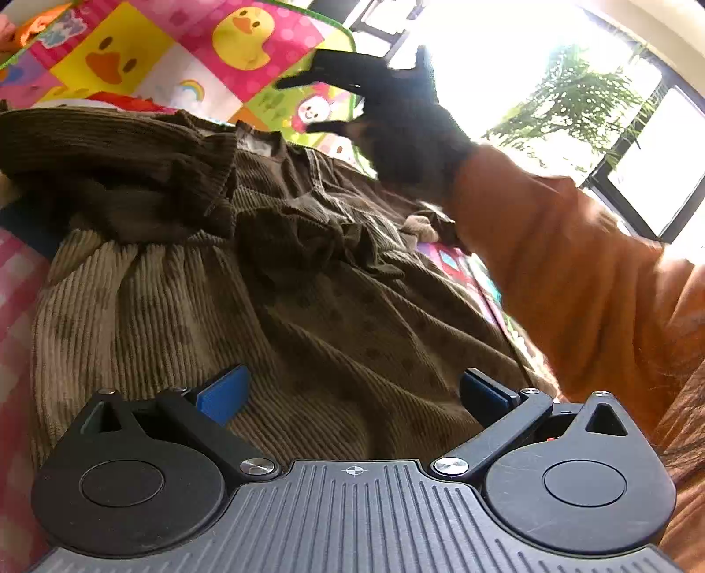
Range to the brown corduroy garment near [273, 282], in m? 0.189
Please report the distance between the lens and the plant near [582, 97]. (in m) 1.336
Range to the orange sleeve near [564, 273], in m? 0.232
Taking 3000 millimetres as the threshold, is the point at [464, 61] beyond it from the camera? Nope.
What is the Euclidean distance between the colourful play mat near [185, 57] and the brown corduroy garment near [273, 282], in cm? 50.2
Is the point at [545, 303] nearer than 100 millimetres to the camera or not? Nope.
